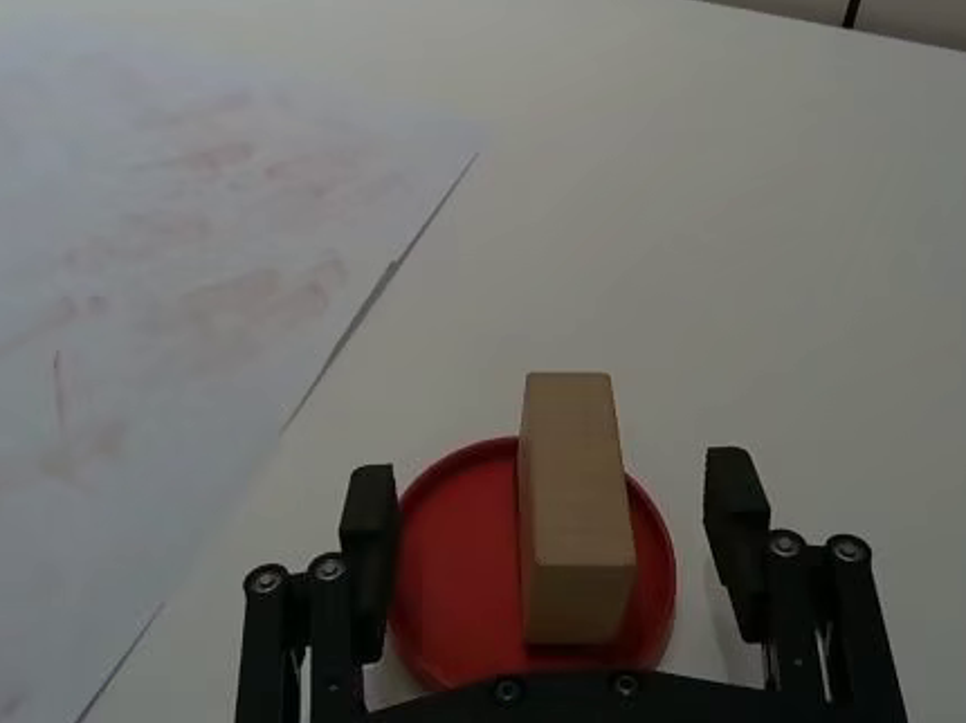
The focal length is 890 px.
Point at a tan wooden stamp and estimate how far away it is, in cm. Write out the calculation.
Location: (571, 497)
Edges: (572, 374), (581, 646)
Span in pixels = sqrt((581 - 572)^2 + (646 - 374)^2) = 272 px
Real span: about 5.5 cm
Depth = focal length * real span / span in pixels = 890 * 5.5 / 272 = 18.0 cm
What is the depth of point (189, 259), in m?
0.27
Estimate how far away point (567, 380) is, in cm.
18.6
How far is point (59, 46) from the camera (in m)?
0.36
